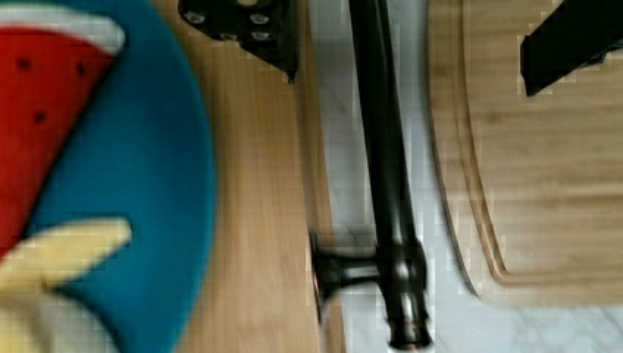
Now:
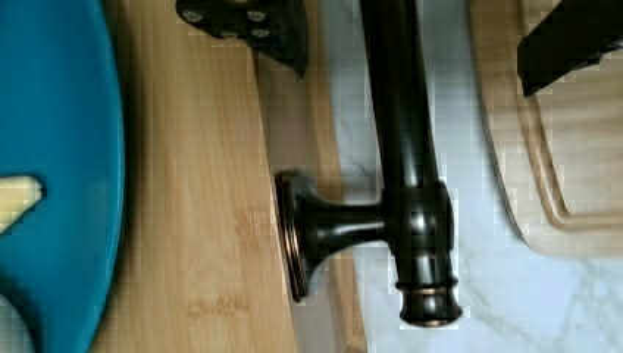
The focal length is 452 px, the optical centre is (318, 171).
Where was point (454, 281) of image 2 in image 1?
[427, 316]
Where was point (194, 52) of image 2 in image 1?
[259, 139]
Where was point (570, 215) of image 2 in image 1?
[509, 273]
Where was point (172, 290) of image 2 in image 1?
[226, 312]
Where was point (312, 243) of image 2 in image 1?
[326, 281]
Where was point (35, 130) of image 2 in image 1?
[129, 186]
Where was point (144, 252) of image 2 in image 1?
[207, 282]
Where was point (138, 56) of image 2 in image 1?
[216, 138]
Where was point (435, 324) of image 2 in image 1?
[413, 347]
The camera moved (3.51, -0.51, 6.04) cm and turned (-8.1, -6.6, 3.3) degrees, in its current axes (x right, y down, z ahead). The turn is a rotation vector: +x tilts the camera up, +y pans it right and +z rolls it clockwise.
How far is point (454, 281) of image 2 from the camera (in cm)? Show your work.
Same point in image 1: (427, 316)
Lens distortion: small
Without the rotation = (427, 316) rotated by (8.1, 6.6, -3.3) degrees = (486, 244)
Disparity in y = 244 - 281 = -37 px
Pixels from centre = 244 - 171 = 73 px
Depth = (focal length × move down - pixels from centre × move ahead) / disparity = (452 × (-0.51) - 73 × 6.04) / (-37) = (-230.52 - 440.92) / (-37) = -671.44 / (-37) = 18.1 cm
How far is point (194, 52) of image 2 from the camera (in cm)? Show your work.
Same point in image 1: (259, 139)
Lens distortion: small
Without the rotation = (259, 139) rotated by (8.1, 6.6, -3.3) degrees = (307, 76)
Disparity in x = 307 - 194 = 113 px
Pixels from centre = 307 - 318 = -11 px
Depth = (focal length × move right - pixels from centre × move ahead) / disparity = (452 × 3.51 - (-11) × 6.04) / 113 = (1586.52 - (-66.44)) / 113 = 1652.96 / 113 = 14.6 cm
